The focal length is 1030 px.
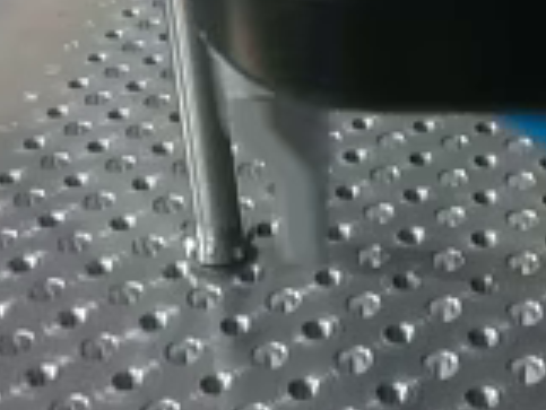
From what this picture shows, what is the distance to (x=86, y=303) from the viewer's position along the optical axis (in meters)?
0.265

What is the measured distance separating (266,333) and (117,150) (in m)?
0.101

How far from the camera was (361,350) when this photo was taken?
0.797ft

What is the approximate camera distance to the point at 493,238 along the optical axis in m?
0.276

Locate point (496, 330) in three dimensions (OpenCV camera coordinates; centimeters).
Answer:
(5.4, 3.0, 24.4)

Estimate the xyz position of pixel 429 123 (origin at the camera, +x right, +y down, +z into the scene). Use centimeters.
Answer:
(5.0, -2.6, 32.7)

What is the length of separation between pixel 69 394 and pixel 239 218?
0.063 m

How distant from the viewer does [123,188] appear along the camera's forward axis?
0.309m

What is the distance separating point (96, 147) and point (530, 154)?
13.5 cm

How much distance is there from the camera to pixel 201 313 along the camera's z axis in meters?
0.258

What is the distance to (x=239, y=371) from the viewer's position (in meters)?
0.240

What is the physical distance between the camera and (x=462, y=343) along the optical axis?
0.790 ft

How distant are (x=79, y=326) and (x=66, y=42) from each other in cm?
16.7

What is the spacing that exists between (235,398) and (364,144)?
11.3cm

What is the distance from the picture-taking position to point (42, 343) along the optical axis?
10.00 inches

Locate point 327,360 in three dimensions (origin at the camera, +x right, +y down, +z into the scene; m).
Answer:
(0.013, 0.036, 0.240)

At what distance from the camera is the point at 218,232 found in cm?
27.0

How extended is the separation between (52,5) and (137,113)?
10.3 centimetres
